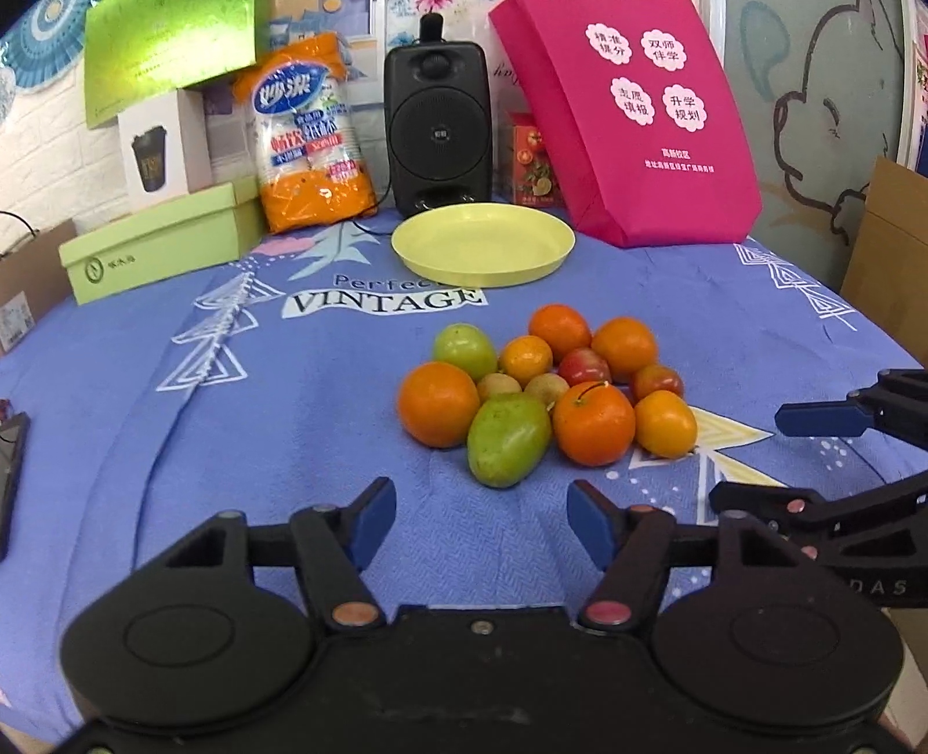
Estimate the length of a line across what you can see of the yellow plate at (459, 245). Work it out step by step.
Physical size ~ 17.9 cm
Edges: (392, 245), (573, 245)
Size in the image = 573 - 392 = 181 px
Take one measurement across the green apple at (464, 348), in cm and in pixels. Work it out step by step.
Physical size ~ 3.7 cm
Edges: (438, 334), (496, 365)
Size in the image = sqrt((496 - 438)**2 + (365 - 334)**2) = 66 px
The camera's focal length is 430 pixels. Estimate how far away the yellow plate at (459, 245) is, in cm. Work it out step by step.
Depth = focal length * physical size / size in the image = 430 * 17.9 / 181 = 42.5 cm
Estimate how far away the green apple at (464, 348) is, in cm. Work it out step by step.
Depth = focal length * physical size / size in the image = 430 * 3.7 / 66 = 24.1 cm
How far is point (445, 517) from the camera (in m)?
0.18
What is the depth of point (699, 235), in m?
0.46
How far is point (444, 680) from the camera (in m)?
0.05
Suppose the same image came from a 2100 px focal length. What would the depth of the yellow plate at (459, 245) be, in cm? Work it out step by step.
Depth = focal length * physical size / size in the image = 2100 * 17.9 / 181 = 207.7 cm
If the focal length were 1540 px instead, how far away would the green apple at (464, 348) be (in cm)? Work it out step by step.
Depth = focal length * physical size / size in the image = 1540 * 3.7 / 66 = 86.3 cm
